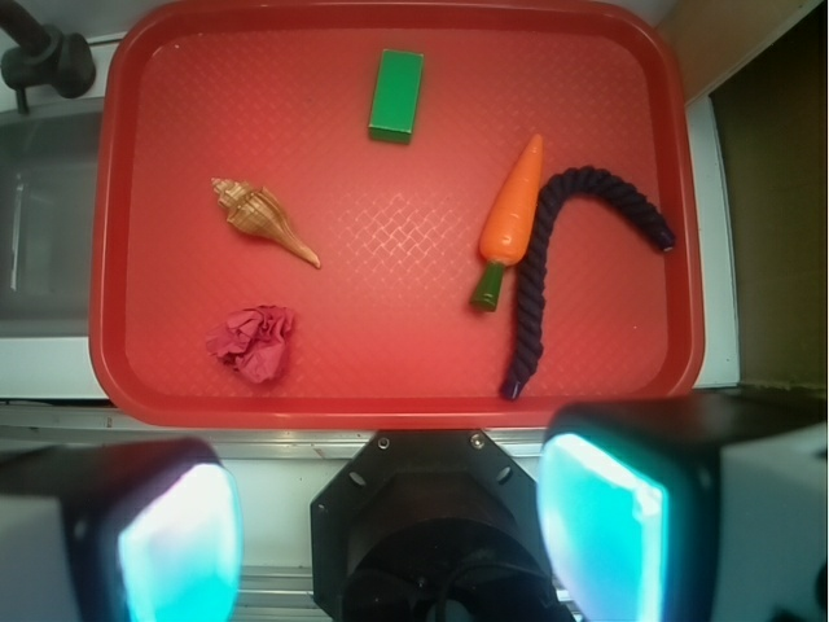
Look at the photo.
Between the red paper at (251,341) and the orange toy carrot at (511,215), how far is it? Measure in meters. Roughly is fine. Just about 0.18 m.
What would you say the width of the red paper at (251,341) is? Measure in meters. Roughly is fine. 0.04 m
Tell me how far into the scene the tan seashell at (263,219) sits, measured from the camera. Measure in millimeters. Somewhere near 261 mm.
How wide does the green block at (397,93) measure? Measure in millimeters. Best guess: 30 mm.
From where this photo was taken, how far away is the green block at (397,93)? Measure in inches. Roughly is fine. I'd say 11 in.
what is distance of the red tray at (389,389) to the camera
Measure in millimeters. Close to 283 mm.
